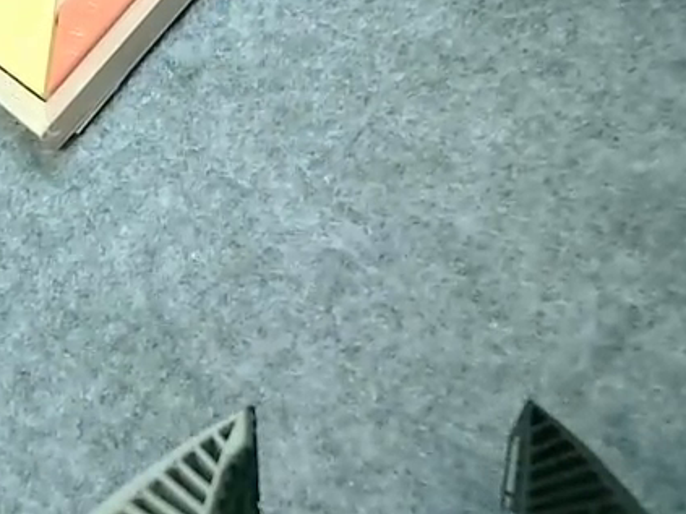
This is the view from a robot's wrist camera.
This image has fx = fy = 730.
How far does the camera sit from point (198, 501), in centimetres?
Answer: 9.9
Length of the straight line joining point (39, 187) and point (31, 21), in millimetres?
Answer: 62
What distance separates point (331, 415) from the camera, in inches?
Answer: 7.0
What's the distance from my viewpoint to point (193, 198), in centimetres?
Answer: 22.2
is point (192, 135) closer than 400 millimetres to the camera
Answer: Yes
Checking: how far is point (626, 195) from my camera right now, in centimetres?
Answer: 17.4
